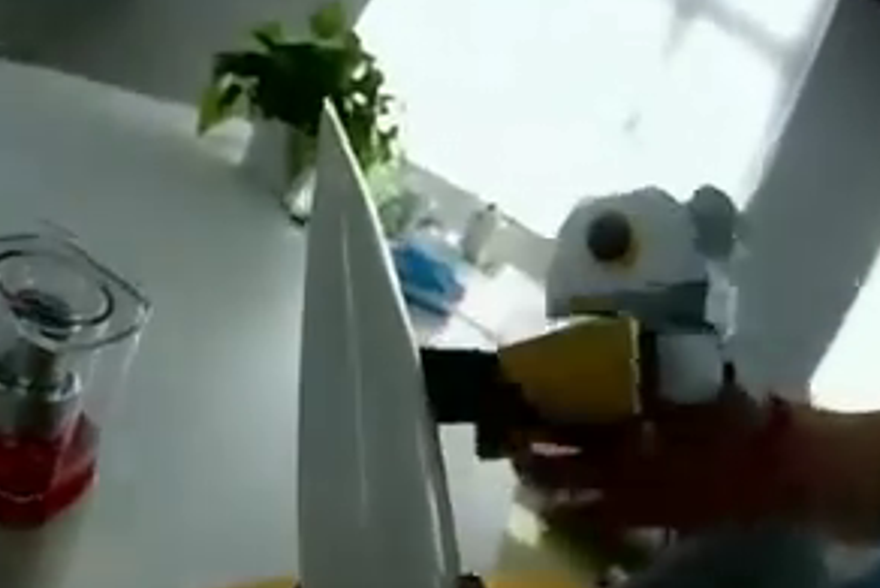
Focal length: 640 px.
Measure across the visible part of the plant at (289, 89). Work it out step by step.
Physical span ≈ 35.7 cm
Endpoints: (204, 93), (385, 85)
Span in pixels = √((385 − 204)² + (93 − 85)²) = 181 px
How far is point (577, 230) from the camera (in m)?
0.27
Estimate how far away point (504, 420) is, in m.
0.22
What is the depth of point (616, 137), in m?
2.33
